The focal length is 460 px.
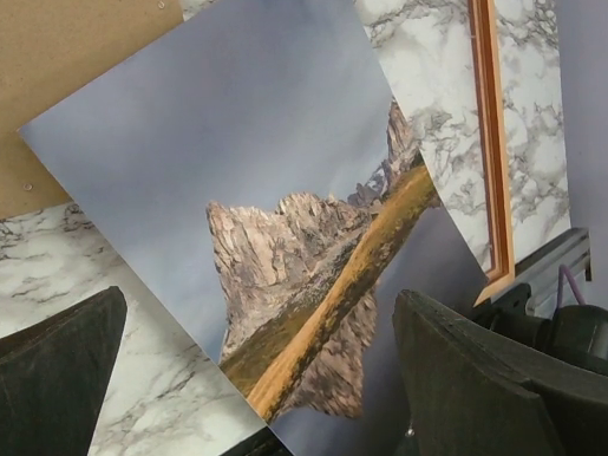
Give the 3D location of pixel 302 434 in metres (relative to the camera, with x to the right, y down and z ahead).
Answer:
(-0.001, 0.162, 0.358)

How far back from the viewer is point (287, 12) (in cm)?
35.8

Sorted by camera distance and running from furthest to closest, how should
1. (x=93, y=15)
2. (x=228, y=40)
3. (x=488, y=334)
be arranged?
(x=228, y=40)
(x=93, y=15)
(x=488, y=334)

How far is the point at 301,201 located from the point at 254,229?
52mm

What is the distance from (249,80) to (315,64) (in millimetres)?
80

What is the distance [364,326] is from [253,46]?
9.71 inches

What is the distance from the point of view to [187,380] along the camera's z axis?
0.318 metres

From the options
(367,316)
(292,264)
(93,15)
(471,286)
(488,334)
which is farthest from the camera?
(471,286)

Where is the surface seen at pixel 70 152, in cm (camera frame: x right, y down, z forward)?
(-12.6, -4.1, 24.4)

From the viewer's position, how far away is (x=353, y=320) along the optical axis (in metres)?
0.402

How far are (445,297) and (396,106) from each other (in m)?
0.204

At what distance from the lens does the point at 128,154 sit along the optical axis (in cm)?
26.3

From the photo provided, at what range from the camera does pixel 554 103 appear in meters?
0.689

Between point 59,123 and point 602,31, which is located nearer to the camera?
point 59,123

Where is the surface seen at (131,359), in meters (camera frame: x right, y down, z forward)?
(-0.112, 0.086, 0.292)

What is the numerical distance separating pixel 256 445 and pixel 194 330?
0.135 meters

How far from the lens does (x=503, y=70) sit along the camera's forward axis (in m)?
0.589

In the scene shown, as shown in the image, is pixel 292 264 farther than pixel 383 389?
No

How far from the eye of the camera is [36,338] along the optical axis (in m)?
0.097

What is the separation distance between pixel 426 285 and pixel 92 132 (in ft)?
1.148

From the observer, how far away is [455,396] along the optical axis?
0.100 m

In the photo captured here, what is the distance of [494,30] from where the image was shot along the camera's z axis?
538mm

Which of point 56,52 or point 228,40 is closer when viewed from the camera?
point 56,52
